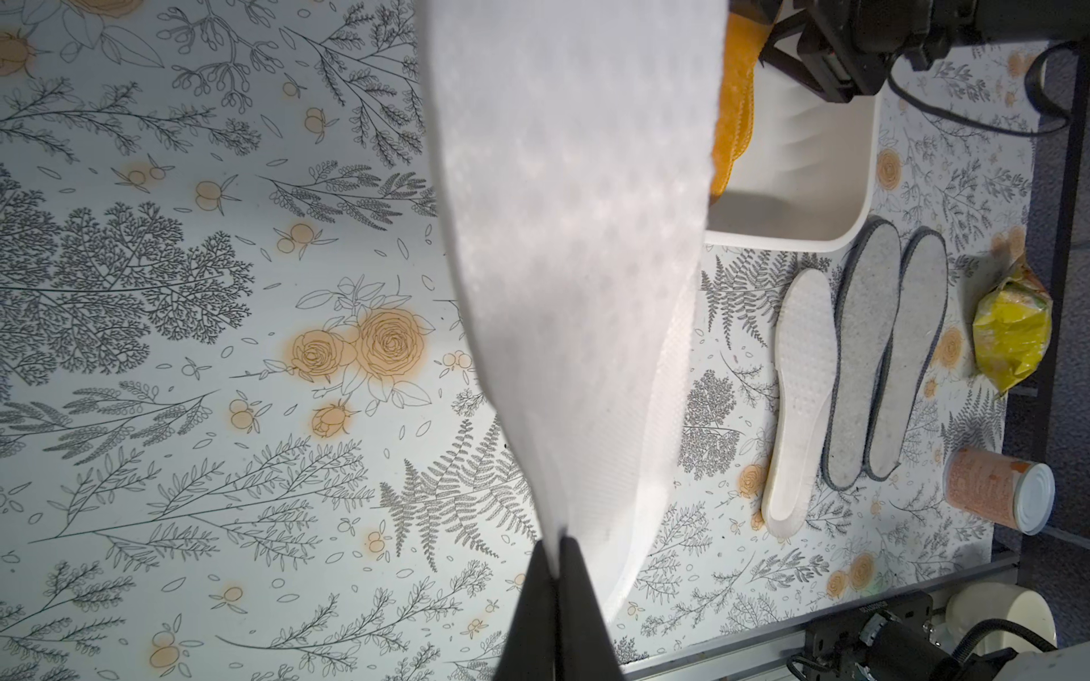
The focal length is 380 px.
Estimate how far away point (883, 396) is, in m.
0.41
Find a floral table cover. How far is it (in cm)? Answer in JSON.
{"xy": [267, 512], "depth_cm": 23.0}
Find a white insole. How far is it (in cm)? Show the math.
Location: (804, 356)
Opposite edges: (792, 535), (811, 269)
Size in the image = √((811 - 792)² + (535 - 269)²) = 267 px
True size ≈ 24.2 cm
Depth = focal length · true size / size in the image = 380 · 24.2 / 267 = 34.4 cm
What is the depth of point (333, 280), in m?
0.23
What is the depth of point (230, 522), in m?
0.23
